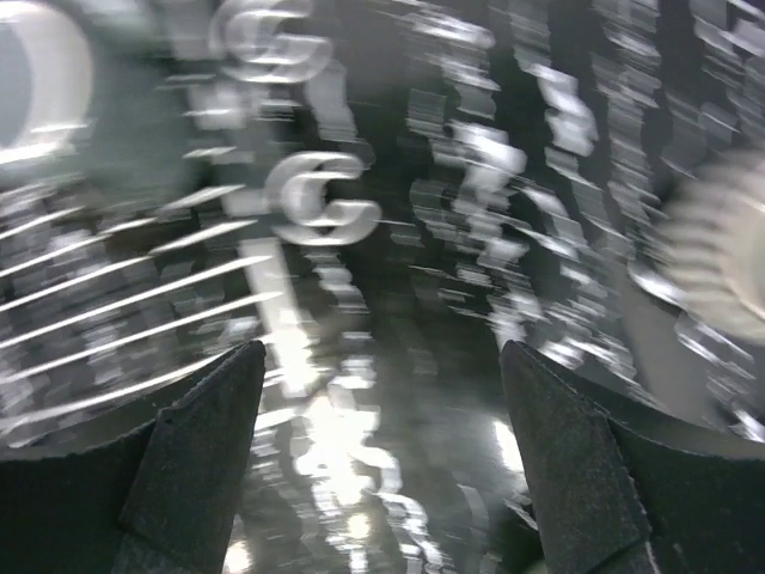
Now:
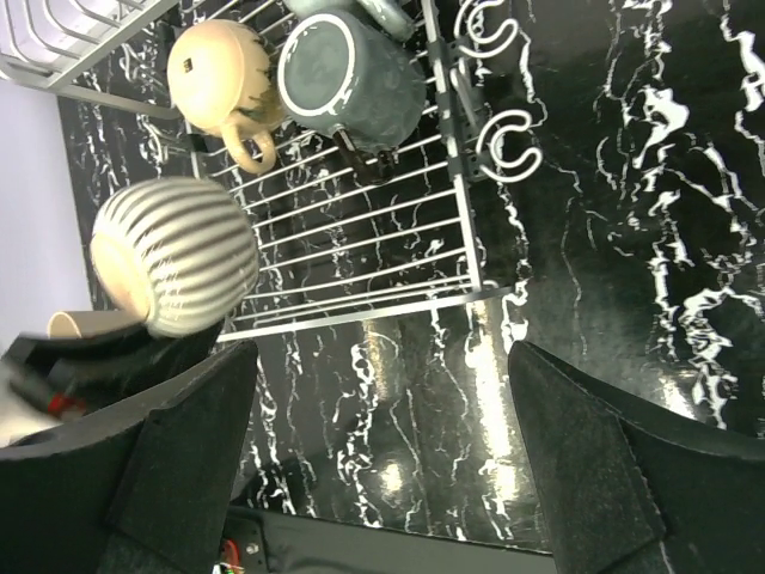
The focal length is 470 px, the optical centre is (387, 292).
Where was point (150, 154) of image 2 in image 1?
out of view
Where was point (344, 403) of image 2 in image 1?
hidden
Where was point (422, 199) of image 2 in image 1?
[228, 264]
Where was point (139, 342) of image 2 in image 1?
out of view
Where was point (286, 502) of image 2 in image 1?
out of view
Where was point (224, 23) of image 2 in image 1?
out of view
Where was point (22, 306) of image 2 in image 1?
out of view
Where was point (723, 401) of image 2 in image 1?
hidden
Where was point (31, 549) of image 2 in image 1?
on the gripper
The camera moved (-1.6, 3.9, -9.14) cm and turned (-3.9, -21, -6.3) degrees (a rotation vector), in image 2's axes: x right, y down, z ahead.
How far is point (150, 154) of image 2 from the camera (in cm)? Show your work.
Match in image 1: out of view, so can't triangulate
Estimated depth ≈ 65.9 cm
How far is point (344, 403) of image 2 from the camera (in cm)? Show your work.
Match in image 1: hidden, so can't triangulate
Estimated depth ≈ 51.6 cm
